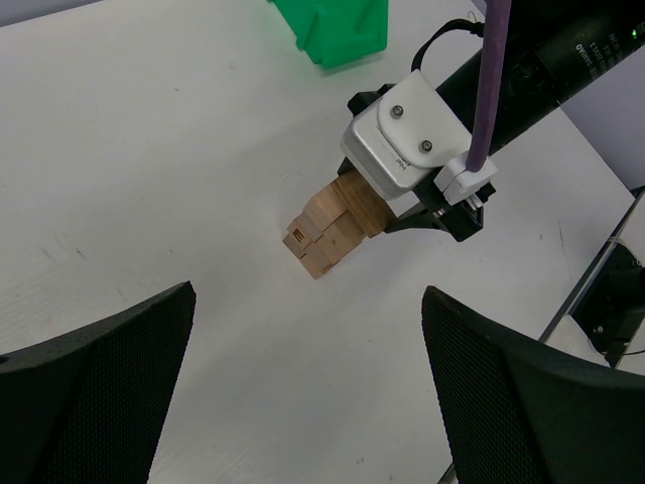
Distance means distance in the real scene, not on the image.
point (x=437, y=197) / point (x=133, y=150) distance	15 in
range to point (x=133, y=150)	17 in
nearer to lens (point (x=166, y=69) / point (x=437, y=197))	Point (x=437, y=197)
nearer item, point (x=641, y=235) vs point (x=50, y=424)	Point (x=50, y=424)
